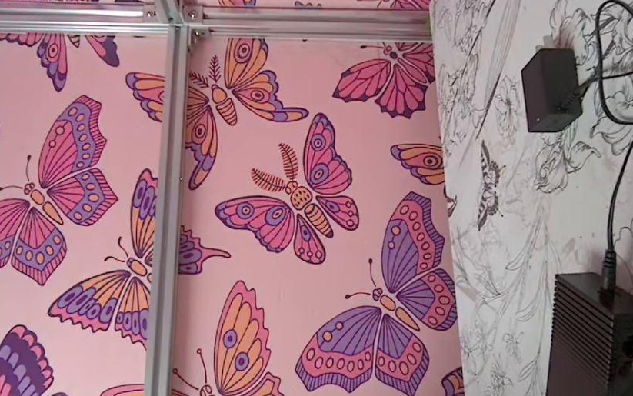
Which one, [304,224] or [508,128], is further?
[304,224]

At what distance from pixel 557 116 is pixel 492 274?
0.673 feet

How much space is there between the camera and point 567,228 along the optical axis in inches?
15.42

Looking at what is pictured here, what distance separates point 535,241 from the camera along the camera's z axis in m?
0.440

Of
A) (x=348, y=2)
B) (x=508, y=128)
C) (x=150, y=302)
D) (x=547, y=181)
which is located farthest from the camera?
(x=348, y=2)

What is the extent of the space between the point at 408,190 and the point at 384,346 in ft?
0.697

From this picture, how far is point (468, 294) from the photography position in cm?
60.3

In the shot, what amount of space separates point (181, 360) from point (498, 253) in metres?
0.427

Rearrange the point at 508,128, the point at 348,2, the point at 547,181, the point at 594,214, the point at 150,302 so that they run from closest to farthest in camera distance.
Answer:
the point at 594,214, the point at 547,181, the point at 508,128, the point at 150,302, the point at 348,2

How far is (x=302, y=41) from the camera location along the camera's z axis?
2.697 feet

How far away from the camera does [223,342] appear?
69.8 cm

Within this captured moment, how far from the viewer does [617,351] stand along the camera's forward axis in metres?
0.296

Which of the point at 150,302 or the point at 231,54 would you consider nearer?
the point at 150,302

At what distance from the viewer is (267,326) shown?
2.314 ft

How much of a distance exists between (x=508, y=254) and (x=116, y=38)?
65.0 centimetres

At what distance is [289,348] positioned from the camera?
2.293ft

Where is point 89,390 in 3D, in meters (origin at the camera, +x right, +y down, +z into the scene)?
(-0.298, 0.237, 0.679)

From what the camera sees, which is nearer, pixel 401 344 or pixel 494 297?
pixel 494 297

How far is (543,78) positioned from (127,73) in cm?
62.4

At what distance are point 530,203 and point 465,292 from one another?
187 millimetres

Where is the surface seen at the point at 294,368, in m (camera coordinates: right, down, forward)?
(-0.030, 0.214, 0.692)

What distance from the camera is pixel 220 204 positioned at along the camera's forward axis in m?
0.748

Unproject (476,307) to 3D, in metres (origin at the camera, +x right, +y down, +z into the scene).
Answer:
(0.177, 0.113, 0.575)
